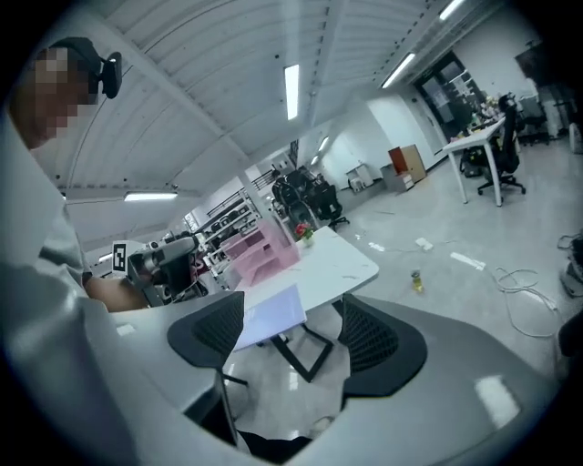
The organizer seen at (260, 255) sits 0.676 metres from the camera.
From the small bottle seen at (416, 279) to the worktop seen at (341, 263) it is 0.834 metres.
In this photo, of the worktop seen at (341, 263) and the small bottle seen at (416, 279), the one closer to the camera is the worktop.
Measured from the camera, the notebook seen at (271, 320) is 0.354 metres away.
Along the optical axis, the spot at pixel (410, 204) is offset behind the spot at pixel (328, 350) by 1.180 metres.
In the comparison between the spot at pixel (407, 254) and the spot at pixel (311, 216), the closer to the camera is the spot at pixel (407, 254).
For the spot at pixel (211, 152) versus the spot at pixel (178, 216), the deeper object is the spot at pixel (178, 216).
